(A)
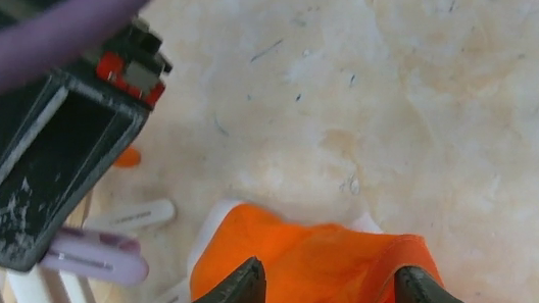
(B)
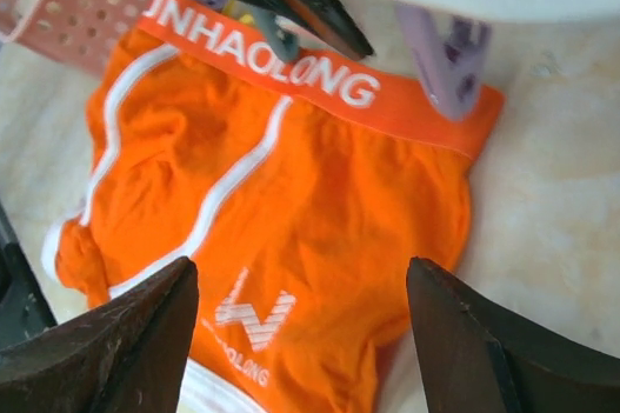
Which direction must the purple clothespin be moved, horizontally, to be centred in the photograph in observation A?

Right

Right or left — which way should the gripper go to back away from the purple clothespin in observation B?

Left

